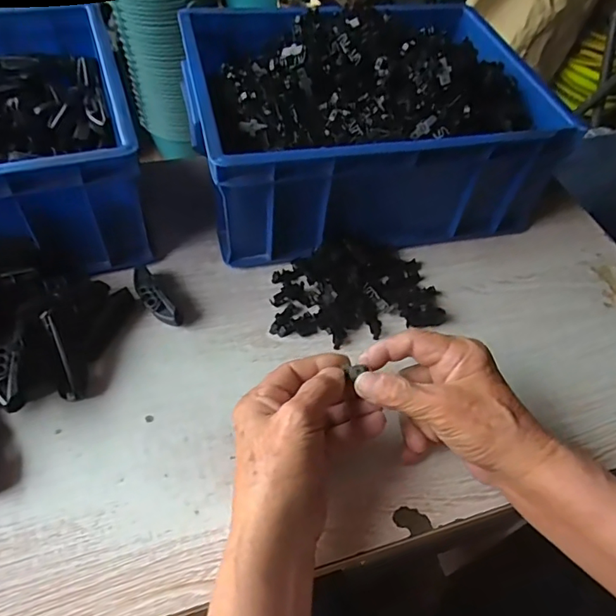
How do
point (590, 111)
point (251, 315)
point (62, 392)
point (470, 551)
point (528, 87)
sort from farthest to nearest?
1. point (590, 111)
2. point (470, 551)
3. point (528, 87)
4. point (251, 315)
5. point (62, 392)

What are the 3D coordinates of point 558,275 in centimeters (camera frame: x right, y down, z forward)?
(25.6, -3.3, 51.1)

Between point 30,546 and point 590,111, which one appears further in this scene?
point 590,111

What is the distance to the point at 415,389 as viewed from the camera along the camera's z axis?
332 millimetres

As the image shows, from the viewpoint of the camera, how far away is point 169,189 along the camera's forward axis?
523 millimetres

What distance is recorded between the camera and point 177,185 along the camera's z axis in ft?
1.714

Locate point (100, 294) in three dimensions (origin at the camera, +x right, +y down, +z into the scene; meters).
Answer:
(-0.176, -0.012, 0.426)

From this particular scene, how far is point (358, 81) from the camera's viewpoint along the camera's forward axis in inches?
19.33

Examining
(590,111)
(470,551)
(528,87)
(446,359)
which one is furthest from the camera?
(590,111)

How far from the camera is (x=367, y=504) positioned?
35.7 centimetres

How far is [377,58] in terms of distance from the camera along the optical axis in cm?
48.3

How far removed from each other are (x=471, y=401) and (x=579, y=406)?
0.162m

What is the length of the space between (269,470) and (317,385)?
0.067m

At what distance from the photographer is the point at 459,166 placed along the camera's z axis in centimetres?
45.3

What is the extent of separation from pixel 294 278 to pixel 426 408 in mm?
196

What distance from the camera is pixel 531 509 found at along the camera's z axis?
323mm

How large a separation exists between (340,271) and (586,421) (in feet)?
0.807

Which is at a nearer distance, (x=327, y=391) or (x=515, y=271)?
(x=327, y=391)

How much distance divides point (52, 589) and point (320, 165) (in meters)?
0.353

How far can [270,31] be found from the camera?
541 mm

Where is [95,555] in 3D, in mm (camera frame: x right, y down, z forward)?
(-140, 163, 324)

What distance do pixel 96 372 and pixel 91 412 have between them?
1.41 inches
